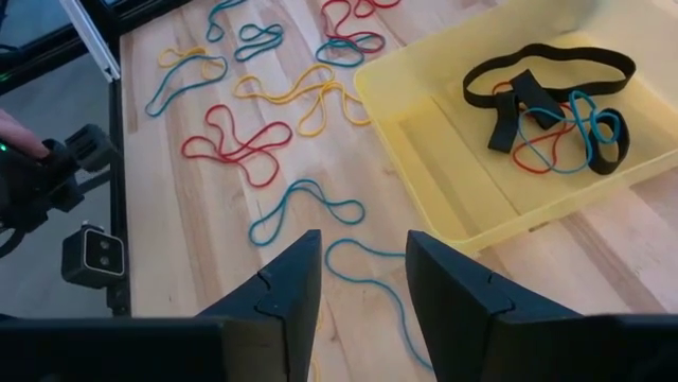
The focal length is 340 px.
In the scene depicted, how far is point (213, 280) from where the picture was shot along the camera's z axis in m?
0.327

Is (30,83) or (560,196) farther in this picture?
(30,83)

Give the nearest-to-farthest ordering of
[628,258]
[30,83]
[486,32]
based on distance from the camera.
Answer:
[628,258], [486,32], [30,83]

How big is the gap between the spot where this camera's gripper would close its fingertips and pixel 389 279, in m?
0.191

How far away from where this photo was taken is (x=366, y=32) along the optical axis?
428 mm

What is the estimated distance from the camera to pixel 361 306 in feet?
0.931

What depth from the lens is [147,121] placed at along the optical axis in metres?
0.456

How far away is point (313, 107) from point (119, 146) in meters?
0.266

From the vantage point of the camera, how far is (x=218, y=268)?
331mm

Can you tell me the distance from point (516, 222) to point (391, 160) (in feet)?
0.428

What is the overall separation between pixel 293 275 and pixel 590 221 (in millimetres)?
288

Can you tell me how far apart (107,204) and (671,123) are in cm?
57.2

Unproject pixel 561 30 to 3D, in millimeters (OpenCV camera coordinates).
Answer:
(231, -163, 351)

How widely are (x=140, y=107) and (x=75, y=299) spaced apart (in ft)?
0.842

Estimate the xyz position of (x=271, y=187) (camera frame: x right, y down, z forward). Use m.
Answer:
(-0.069, -0.002, 0.359)

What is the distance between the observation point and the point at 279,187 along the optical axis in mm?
357

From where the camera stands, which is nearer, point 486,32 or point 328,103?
point 486,32

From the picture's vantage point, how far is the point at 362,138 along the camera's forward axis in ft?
1.178

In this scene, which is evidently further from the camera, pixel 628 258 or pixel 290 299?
pixel 628 258

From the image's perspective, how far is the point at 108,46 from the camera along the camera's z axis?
551 millimetres

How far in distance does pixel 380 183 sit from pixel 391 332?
13.3 centimetres

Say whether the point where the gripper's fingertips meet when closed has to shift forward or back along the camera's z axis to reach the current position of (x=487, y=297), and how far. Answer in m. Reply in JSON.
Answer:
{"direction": "back", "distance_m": 0.044}

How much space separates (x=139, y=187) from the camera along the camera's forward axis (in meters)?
0.406

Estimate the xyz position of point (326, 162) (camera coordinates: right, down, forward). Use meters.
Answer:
(-0.011, -0.027, 0.357)

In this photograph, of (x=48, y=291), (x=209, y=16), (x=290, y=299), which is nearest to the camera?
(x=290, y=299)

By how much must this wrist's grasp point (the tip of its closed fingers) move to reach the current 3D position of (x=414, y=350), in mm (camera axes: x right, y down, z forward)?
(48, 104, 150)

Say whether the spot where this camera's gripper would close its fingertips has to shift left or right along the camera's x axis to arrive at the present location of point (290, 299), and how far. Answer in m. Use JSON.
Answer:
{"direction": "left", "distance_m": 0.019}
